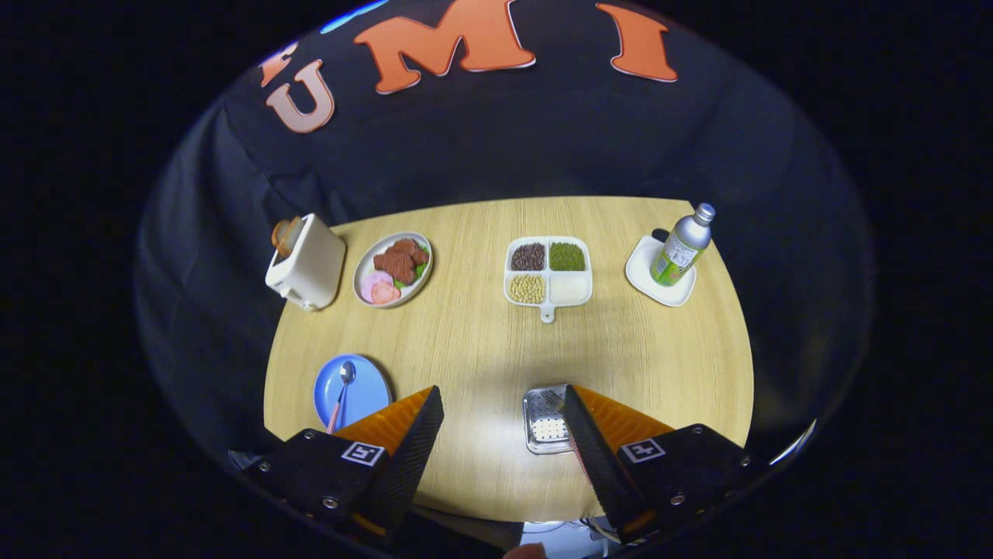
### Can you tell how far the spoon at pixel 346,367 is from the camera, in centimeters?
40.7 centimeters

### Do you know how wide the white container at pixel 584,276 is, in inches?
6.2 inches

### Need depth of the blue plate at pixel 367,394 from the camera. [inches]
15.0 inches

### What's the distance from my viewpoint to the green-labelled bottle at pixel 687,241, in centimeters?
27.9 centimeters

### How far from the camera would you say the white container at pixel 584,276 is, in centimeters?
44.0 centimeters

